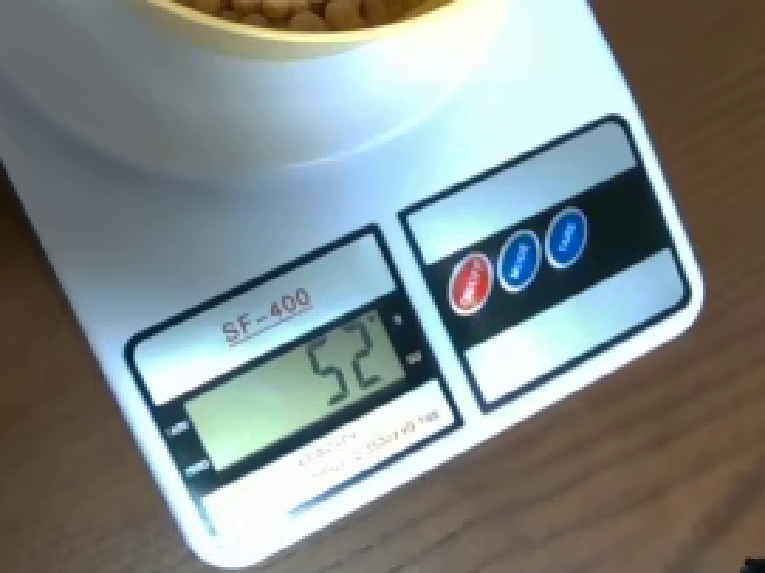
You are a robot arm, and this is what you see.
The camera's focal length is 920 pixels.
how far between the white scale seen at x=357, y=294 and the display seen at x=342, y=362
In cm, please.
1.7
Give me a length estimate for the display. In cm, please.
5.1
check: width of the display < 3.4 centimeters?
yes
